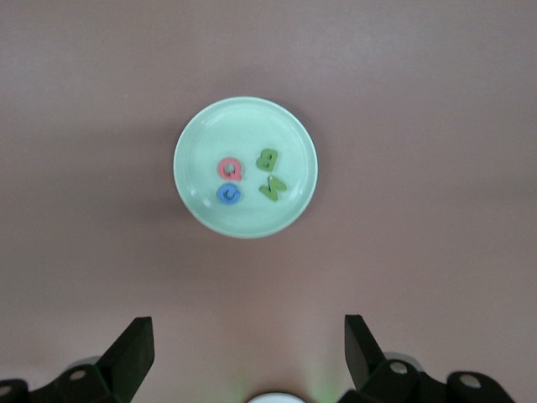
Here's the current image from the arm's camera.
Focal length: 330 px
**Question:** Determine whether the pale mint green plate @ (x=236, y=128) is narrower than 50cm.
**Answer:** yes

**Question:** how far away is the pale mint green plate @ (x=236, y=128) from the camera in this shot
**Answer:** 45.0cm

